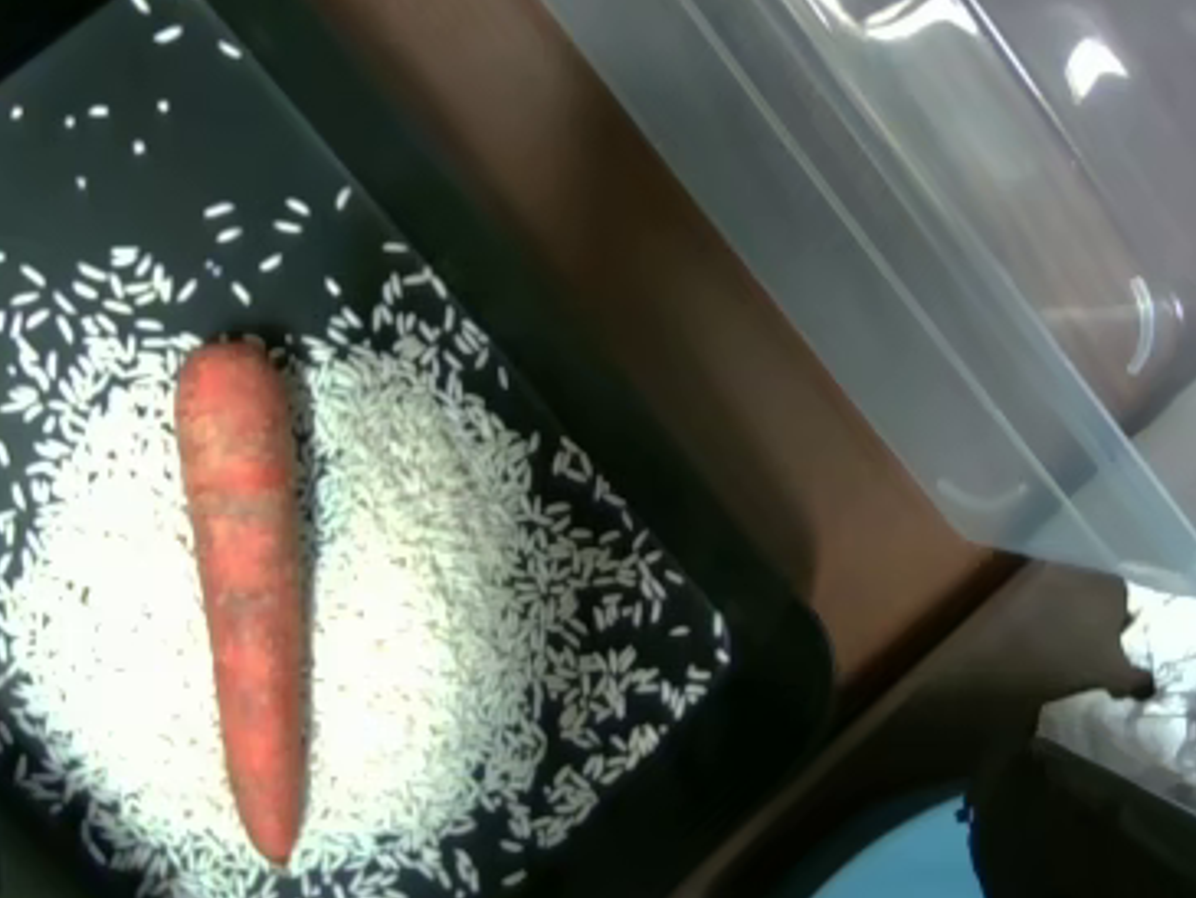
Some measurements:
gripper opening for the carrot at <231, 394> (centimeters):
2.3
